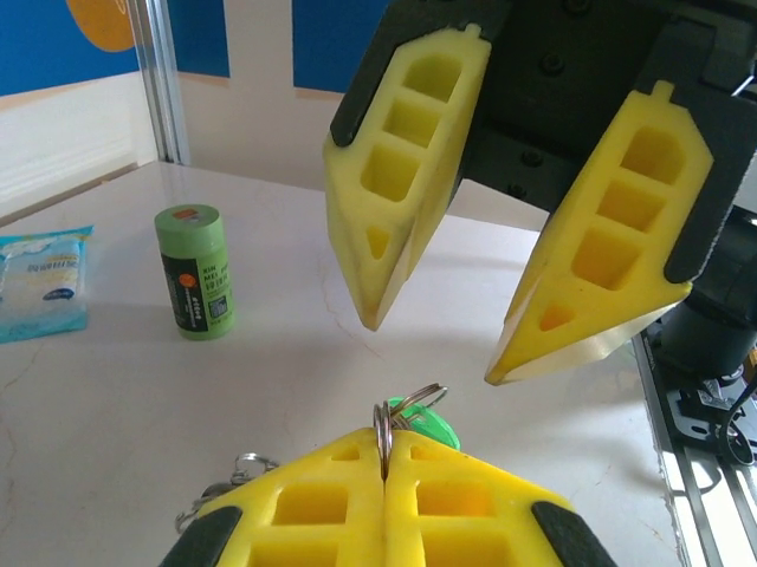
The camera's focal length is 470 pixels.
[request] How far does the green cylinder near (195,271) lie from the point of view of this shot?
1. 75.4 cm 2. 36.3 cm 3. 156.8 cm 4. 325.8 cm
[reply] 2
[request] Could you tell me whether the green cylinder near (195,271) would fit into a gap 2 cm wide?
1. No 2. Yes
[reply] 1
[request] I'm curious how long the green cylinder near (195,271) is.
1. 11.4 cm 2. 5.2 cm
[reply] 1
